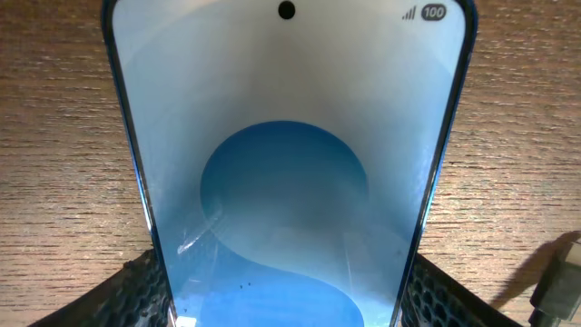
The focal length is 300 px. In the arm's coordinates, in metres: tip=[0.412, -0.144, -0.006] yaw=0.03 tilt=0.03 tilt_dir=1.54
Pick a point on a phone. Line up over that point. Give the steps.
Phone: at (289, 95)
Where the gripper would land: (288, 268)
Gap right in the image: about 0.001 m
Gap up in the image: about 0.058 m
Image right, in the arm's axes = (cos(yaw), sin(yaw)) = (cos(0.03), sin(0.03)) = (1.000, 0.030)
Image up, in the arm's axes = (-sin(yaw), cos(yaw)) = (-0.030, 1.000)
Move = gap right * image right + gap up * image up = 0.001 * (1.000, 0.030) + 0.058 * (-0.030, 1.000) = (-0.001, 0.058) m
Target = tip + move = (0.412, -0.144) + (-0.001, 0.058) = (0.411, -0.086) m
Length of the move = sqrt((-0.001)^2 + 0.058^2) = 0.058 m
Lined up already (within 0.02 m)? 0.058 >= 0.02, so no
